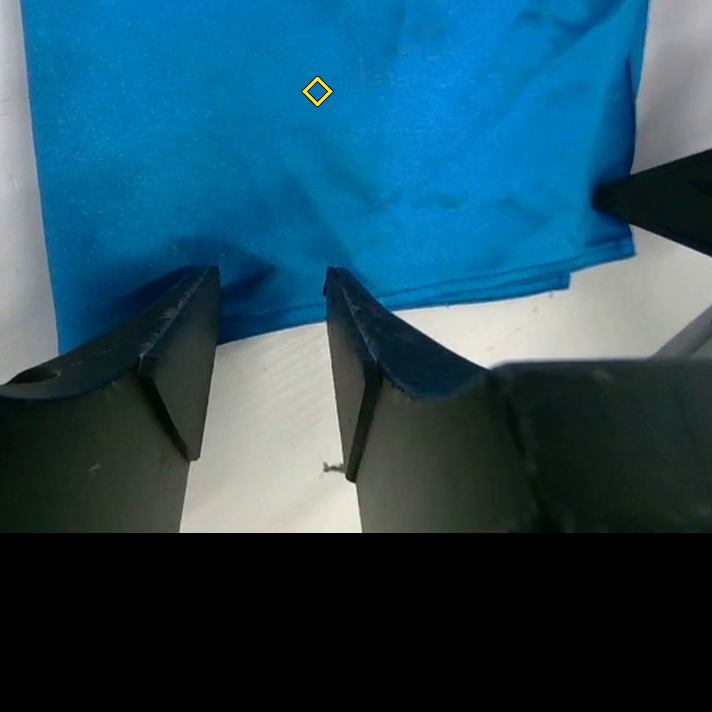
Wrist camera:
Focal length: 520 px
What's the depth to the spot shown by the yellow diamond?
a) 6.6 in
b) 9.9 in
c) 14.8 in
a
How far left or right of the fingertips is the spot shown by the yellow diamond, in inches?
right 0.6 in
